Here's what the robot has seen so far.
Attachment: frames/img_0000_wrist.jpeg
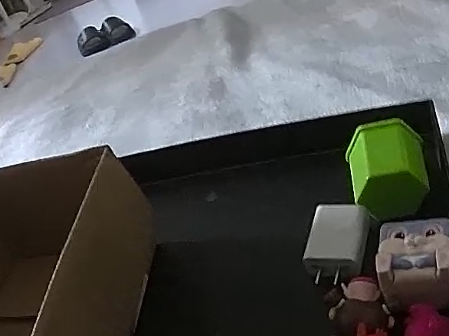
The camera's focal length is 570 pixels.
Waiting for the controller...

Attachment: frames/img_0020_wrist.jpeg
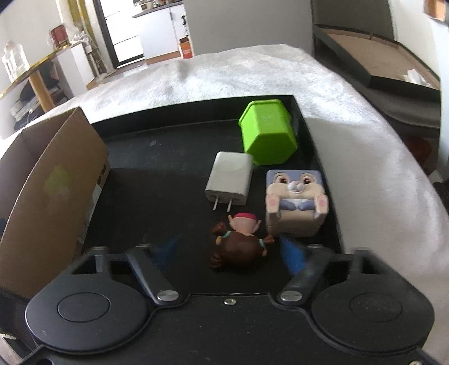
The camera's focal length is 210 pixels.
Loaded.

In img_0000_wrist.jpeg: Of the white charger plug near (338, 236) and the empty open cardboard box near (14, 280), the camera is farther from the empty open cardboard box.
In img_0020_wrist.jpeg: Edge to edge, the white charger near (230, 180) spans 3.4 centimeters.
